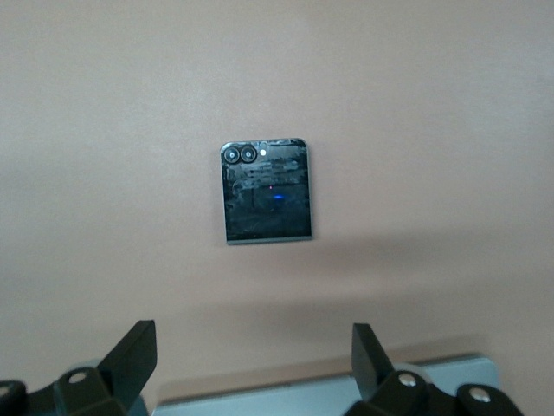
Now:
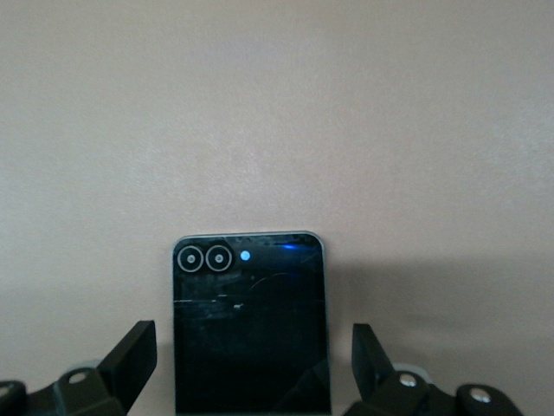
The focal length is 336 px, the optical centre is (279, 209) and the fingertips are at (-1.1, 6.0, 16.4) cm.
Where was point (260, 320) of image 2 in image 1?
[273, 190]
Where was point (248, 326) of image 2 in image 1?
[266, 192]
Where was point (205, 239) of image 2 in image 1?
[239, 144]
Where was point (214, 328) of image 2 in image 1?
[246, 195]
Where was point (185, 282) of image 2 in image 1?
[229, 169]
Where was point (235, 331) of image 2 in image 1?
[258, 195]
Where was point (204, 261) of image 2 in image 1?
[240, 156]
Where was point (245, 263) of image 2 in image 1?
[263, 156]
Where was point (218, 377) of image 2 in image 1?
[249, 223]
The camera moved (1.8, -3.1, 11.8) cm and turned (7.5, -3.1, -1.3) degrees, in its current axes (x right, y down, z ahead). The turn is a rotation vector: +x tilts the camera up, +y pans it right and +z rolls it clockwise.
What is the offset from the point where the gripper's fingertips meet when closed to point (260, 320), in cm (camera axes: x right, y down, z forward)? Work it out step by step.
Same point in image 1: (273, 190)
Lens distortion: small
Without the rotation = (273, 190) rotated by (-7.5, 3.1, 1.3) degrees = (291, 234)
Shift in y = 234 - 320 = -86 px
Pixels from centre = 234 - 209 = 25 px
Depth = (focal length * move down - pixels from centre * move ahead) / shift = (336 * (-3.1) - 25 * 11.8) / (-86) = (-1041.6 - 295) / (-86) = -1336.6 / (-86) = 15.5 cm
Right of the camera = (x - centre x) * depth / focal length = (260 - 279) * 15.5 / 336 = -0.9 cm
Down from the camera = (y - centre y) * depth / focal length = (320 - 209) * 15.5 / 336 = 5.1 cm
From the fingertips = (right, down, depth) - fingertips = (-0.9, 5.1, 15.5) - (-1.1, 6.0, 16.4) = (0.2, -0.9, -0.9) cm
If I closed now, would that point be between the fingertips? yes
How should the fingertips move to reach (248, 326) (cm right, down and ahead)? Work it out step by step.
Same point in image 1: (266, 192)
Lens distortion: small
Without the rotation = (266, 192) rotated by (-7.5, 3.1, 1.3) degrees = (284, 236)
Shift in y = 236 - 326 = -90 px
Pixels from centre = 236 - 209 = 27 px
Depth = (focal length * move down - pixels from centre * move ahead) / shift = (336 * (-3.1) - 27 * 11.8) / (-90) = (-1041.6 - 318.6) / (-90) = -1360.2 / (-90) = 15.1 cm
Right of the camera = (x - centre x) * depth / focal length = (248 - 279) * 15.1 / 336 = -1.4 cm
Down from the camera = (y - centre y) * depth / focal length = (326 - 209) * 15.1 / 336 = 5.3 cm
From the fingertips = (right, down, depth) - fingertips = (-1.4, 5.3, 15.1) - (-1.1, 6.0, 16.4) = (-0.3, -0.7, -1.3) cm
If I closed now, would that point be between the fingertips? yes
